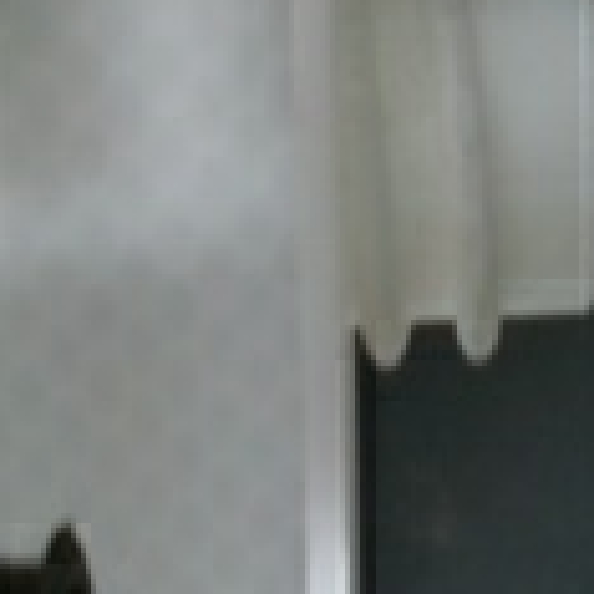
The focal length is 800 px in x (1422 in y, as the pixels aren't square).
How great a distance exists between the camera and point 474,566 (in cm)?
12.7

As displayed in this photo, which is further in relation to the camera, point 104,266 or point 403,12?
point 104,266

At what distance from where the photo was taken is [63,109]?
11.6 centimetres

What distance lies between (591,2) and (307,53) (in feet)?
0.107

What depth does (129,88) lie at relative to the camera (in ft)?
0.377

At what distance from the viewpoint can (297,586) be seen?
12.8cm

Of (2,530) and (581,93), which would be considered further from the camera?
(2,530)

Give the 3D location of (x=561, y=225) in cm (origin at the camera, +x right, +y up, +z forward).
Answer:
(2.7, 0.4, 7.8)

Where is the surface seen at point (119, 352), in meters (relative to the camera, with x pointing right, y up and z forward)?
(-0.026, -0.004, 0.123)

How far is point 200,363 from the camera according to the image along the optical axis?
0.402 ft

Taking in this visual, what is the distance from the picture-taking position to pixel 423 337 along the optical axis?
12.0cm

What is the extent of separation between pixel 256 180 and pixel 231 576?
0.119ft

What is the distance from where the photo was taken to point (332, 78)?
6.8cm

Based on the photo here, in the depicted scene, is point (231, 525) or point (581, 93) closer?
point (581, 93)

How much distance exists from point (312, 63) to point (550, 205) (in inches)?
1.07

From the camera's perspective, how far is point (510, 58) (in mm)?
78

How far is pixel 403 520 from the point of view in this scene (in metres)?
0.127

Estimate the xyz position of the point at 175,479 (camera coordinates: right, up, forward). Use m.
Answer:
(-0.018, -0.015, 0.126)

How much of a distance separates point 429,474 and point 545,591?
2.2 centimetres

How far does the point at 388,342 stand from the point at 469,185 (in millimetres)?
13
